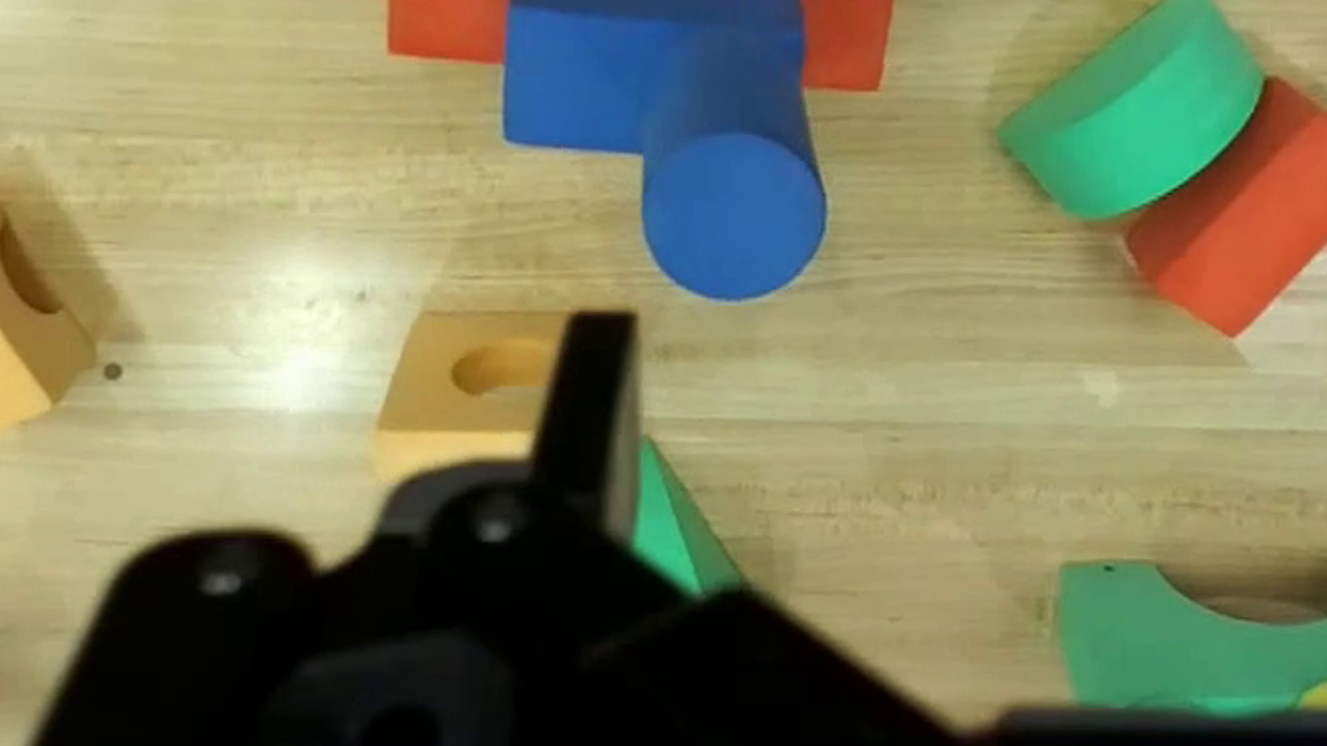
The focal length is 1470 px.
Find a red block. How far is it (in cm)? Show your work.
Location: (1263, 214)
Edge pixels: (1210, 167), (1307, 263)
Apparent span = √((1307 − 1210)² + (263 − 167)²) = 136 px
Real span ≈ 4.4 cm
Distance = focal length × real span / apparent span = 1470 × 4.4 / 136 = 47.6 cm
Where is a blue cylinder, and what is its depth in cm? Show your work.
Location: (730, 214)
Edge pixels: (644, 165), (815, 165)
Apparent span = 815 − 644 = 171 px
Real span ≈ 3.4 cm
Distance = focal length × real span / apparent span = 1470 × 3.4 / 171 = 29.2 cm
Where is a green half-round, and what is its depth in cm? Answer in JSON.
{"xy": [1136, 105], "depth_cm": 45.0}
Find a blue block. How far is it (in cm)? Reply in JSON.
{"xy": [574, 69], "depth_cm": 36.4}
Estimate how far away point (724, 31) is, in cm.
35.3
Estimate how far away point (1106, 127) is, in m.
0.454
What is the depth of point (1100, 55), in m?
0.479
